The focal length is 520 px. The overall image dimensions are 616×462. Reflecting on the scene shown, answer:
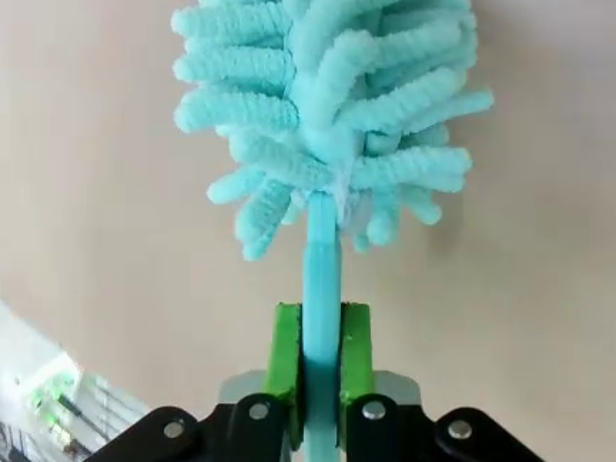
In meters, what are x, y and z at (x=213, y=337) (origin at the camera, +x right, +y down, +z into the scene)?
(-0.061, 0.068, 0.323)

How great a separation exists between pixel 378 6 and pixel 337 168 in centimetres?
3.6

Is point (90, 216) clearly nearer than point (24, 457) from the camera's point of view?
Yes

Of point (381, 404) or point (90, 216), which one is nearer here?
point (381, 404)

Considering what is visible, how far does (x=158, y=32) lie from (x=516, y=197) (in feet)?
0.698

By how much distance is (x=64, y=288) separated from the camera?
368 mm

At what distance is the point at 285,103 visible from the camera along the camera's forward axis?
0.106 meters

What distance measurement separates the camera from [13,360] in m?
0.535

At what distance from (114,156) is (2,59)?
0.138 m

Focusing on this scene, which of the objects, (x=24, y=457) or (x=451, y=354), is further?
(x=24, y=457)

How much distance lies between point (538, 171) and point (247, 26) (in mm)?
167

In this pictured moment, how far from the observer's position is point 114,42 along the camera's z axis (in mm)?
286

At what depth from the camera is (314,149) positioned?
106 millimetres

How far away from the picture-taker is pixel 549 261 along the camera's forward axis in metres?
0.230

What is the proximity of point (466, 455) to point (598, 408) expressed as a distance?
0.674 ft

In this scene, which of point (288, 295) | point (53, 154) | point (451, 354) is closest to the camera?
point (451, 354)

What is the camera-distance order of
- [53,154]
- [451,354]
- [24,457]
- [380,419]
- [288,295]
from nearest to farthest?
[380,419] → [451,354] → [288,295] → [53,154] → [24,457]

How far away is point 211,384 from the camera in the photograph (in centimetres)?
33.6

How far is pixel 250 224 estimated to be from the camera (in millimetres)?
126

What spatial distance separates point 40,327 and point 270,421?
14.69 inches

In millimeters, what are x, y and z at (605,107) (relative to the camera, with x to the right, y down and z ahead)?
(133, -54, 200)

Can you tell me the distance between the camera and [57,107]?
31.9cm

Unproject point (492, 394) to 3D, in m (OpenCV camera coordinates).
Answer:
(0.101, 0.090, 0.261)
